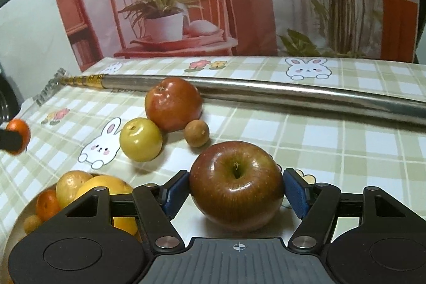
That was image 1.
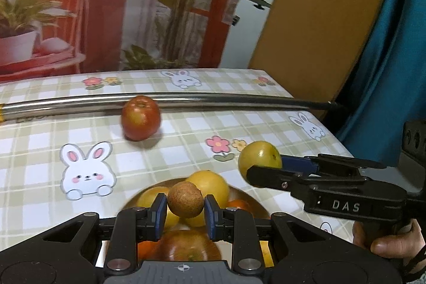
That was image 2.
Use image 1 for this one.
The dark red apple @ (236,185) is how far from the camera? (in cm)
12.1
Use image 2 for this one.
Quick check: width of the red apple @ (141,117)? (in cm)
5.6
